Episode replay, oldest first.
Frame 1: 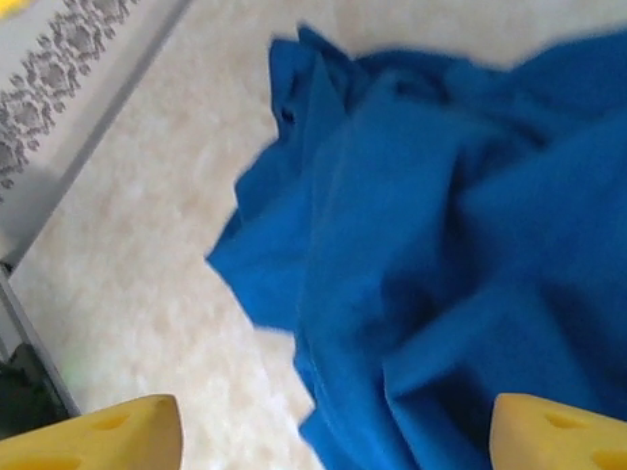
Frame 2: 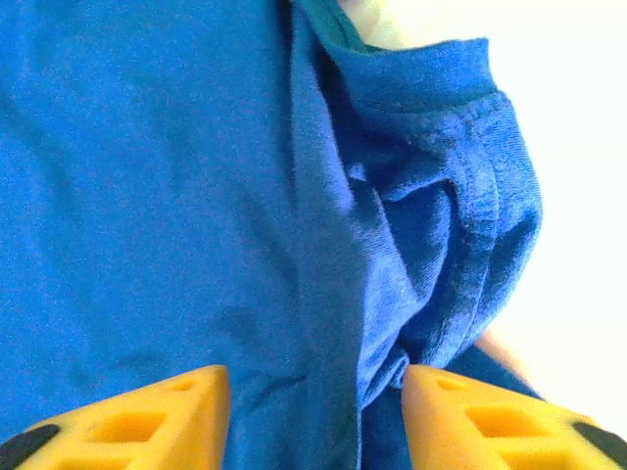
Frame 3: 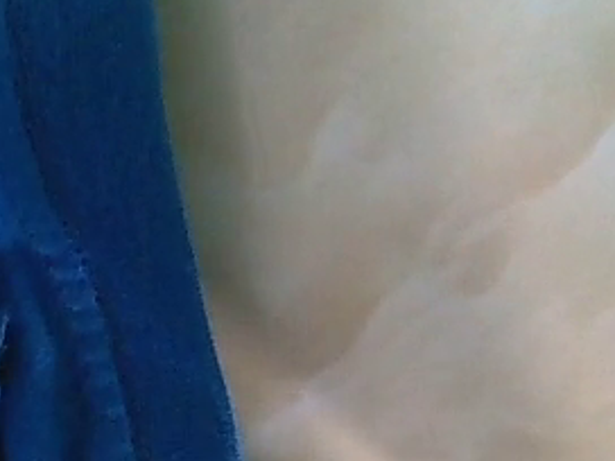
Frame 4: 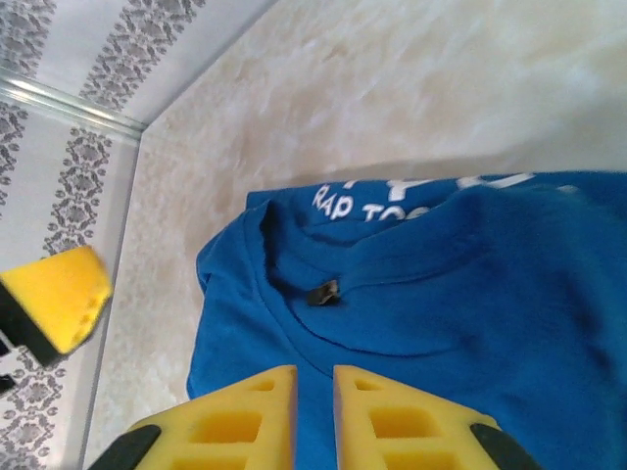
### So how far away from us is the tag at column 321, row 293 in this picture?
The camera is 19.2 cm from the tag at column 321, row 293.

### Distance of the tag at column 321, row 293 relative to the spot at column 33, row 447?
Somewhere around 67.4 cm.

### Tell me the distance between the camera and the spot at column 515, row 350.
Roughly 12.9 cm.

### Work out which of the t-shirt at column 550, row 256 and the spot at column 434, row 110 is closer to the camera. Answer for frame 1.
Pretty sure it's the t-shirt at column 550, row 256.

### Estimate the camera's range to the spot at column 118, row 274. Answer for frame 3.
10.8 cm from the camera.

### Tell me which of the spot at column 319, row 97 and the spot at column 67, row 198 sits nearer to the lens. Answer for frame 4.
The spot at column 319, row 97 is nearer.

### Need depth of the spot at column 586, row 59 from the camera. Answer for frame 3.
About 9.9 cm from the camera.

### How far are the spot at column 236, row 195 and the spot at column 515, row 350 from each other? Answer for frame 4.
About 29.8 cm.

